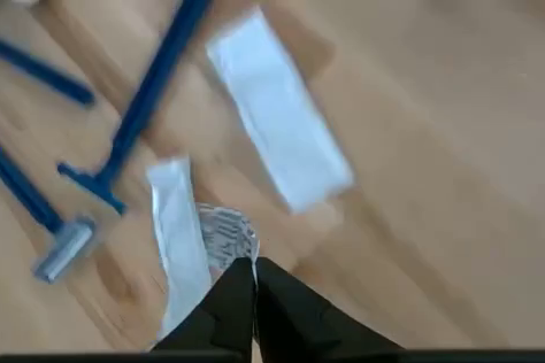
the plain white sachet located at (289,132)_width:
3 centimeters
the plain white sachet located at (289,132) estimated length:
8 centimeters
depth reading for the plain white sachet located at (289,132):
15 centimeters
